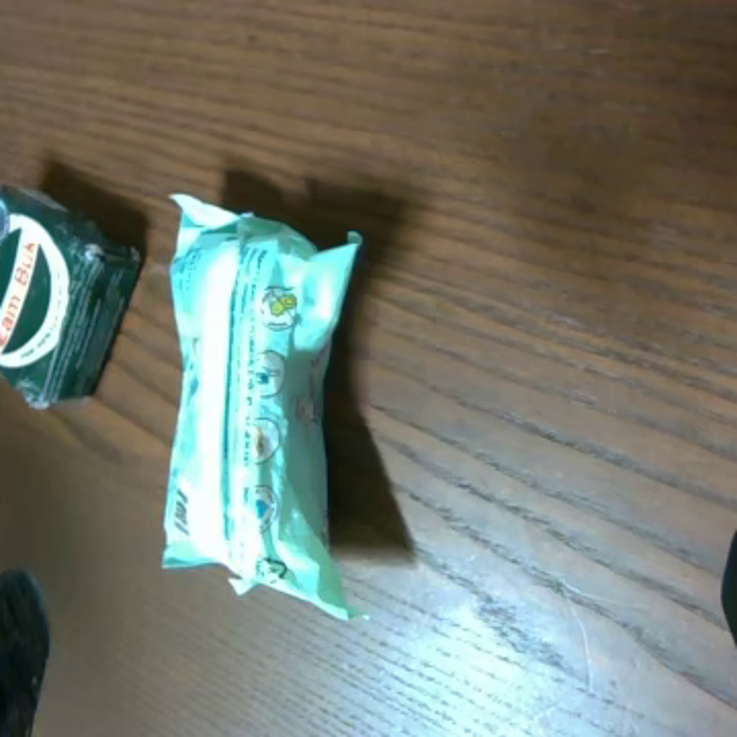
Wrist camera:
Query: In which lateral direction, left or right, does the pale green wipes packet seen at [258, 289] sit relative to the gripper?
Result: left
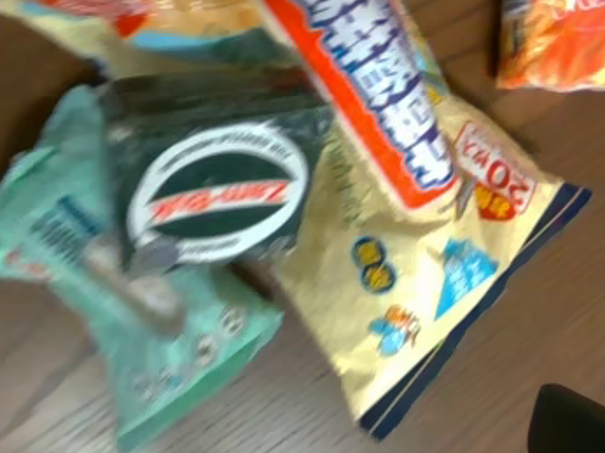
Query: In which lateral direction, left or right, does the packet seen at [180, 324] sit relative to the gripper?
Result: left
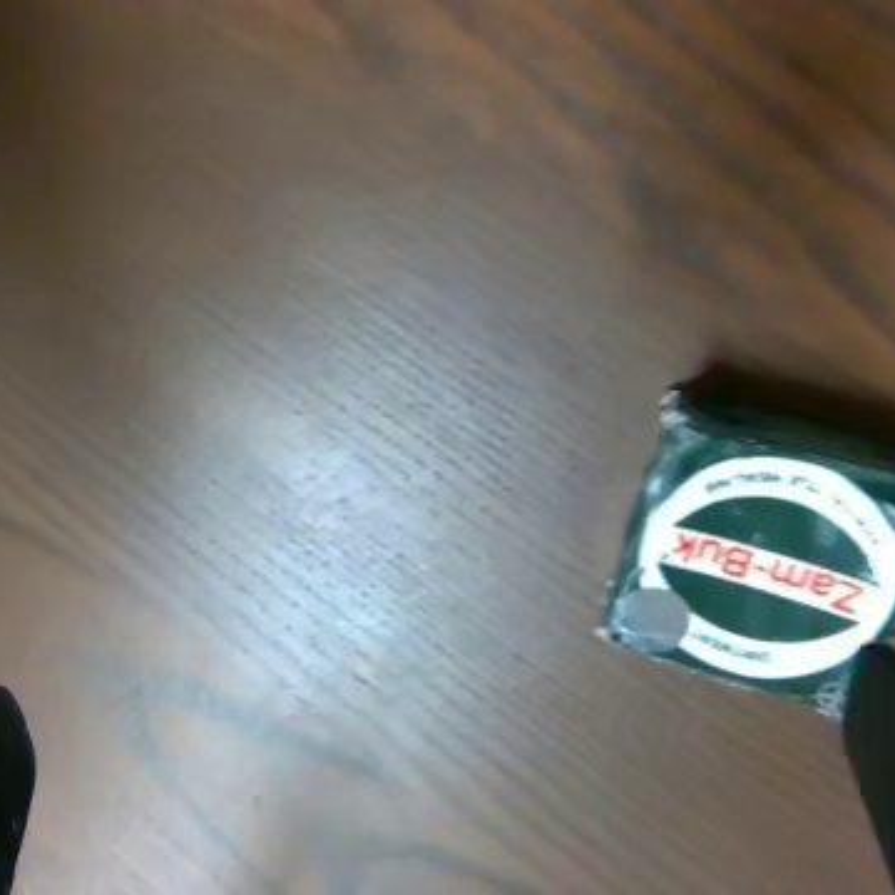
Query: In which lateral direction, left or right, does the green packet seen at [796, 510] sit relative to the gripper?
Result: right
